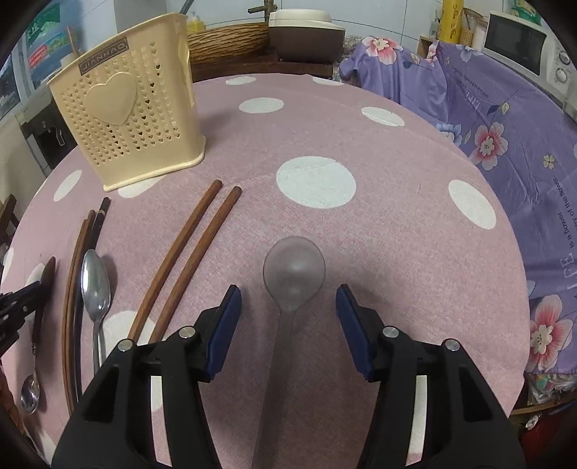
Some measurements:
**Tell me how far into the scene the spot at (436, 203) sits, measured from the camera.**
17.5 cm

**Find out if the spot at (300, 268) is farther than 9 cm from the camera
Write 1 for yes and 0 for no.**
1

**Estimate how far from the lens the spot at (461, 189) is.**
19.0 cm

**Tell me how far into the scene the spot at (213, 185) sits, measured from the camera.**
17.9 cm

